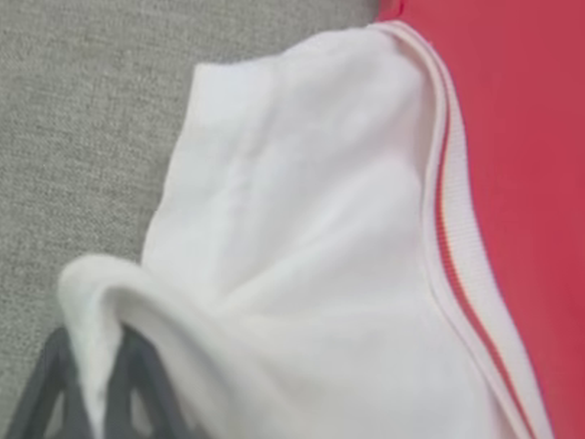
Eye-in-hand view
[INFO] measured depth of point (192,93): 17.7 cm
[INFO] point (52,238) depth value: 15.2 cm
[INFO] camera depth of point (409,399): 15.1 cm
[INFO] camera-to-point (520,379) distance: 16.9 cm
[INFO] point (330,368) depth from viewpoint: 14.5 cm
